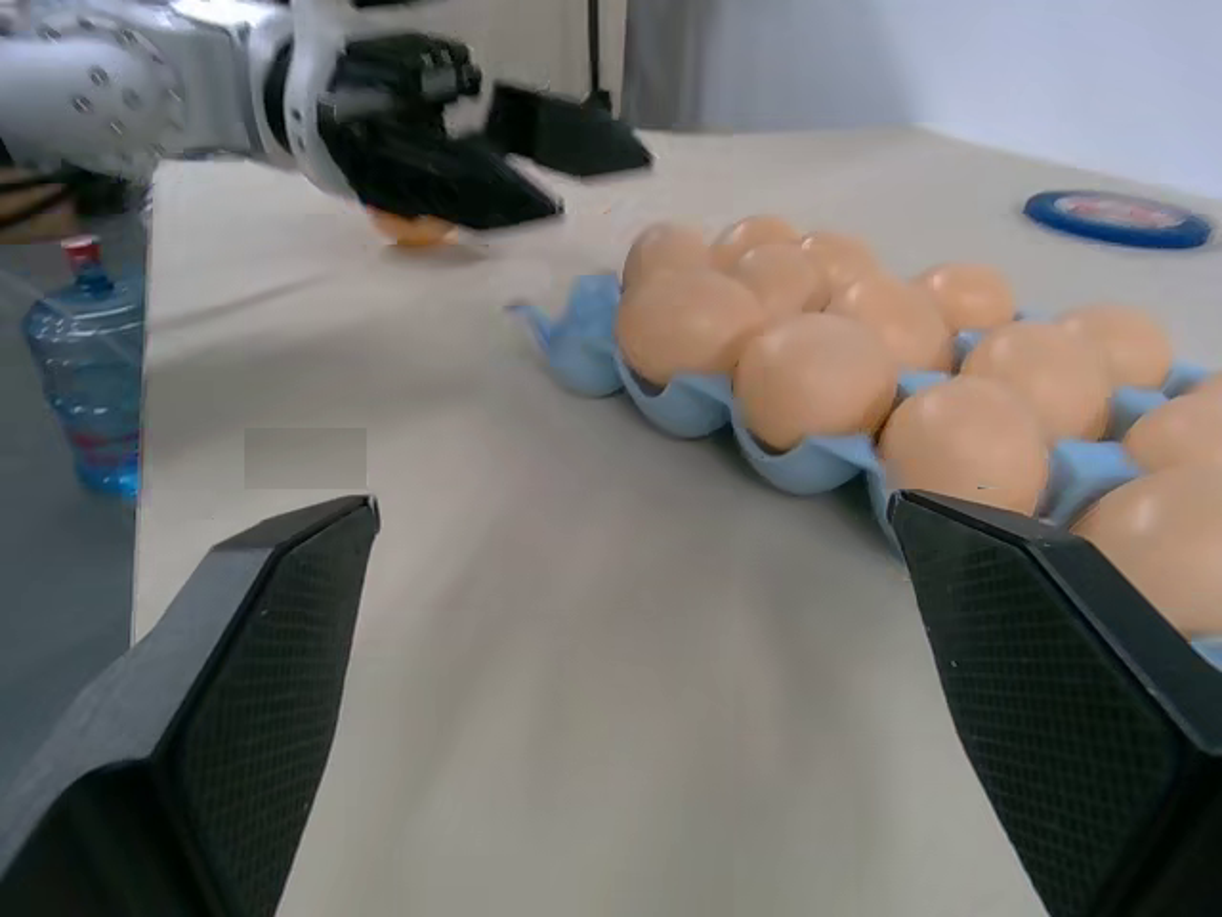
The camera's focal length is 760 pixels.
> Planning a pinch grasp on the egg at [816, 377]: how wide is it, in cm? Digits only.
4.8
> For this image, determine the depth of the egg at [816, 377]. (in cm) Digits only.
21.1
